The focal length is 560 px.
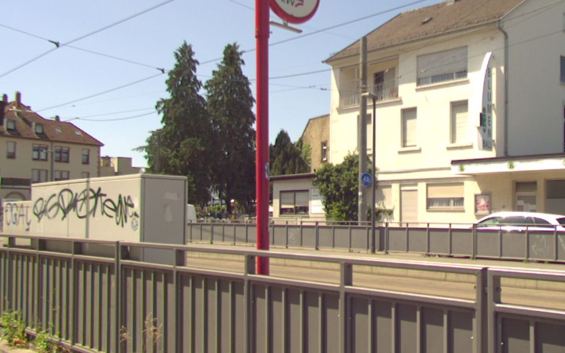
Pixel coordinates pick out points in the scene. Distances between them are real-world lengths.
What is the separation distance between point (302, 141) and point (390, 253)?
51.0 metres

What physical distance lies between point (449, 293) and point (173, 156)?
39864 millimetres

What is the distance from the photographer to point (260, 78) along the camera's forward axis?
11.1 feet

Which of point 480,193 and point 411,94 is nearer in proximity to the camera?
point 480,193

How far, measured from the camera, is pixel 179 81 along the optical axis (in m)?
50.4

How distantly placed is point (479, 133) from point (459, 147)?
215cm

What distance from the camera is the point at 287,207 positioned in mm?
35403

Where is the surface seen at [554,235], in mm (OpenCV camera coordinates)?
(6396, 1332, 12437)

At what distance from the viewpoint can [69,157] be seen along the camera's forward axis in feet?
274

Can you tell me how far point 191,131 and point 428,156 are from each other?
1050 inches

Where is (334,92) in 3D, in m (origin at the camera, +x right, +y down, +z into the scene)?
(3.08, -4.78, 32.77)

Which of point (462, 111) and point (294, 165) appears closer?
point (462, 111)

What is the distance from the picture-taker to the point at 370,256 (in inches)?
620

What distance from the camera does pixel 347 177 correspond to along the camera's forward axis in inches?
1220

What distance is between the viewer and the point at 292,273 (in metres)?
13.9

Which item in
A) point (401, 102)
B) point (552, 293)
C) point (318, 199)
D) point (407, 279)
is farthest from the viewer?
point (318, 199)

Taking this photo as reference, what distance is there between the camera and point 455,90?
2677cm

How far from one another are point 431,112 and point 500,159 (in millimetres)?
5896

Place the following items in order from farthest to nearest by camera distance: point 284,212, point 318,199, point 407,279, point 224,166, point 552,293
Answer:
point 224,166, point 284,212, point 318,199, point 407,279, point 552,293

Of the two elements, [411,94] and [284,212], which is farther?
[284,212]

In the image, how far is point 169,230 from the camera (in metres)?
4.11

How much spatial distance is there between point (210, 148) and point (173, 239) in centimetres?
4675

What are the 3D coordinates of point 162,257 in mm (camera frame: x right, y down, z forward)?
(-836, 560, 4060)
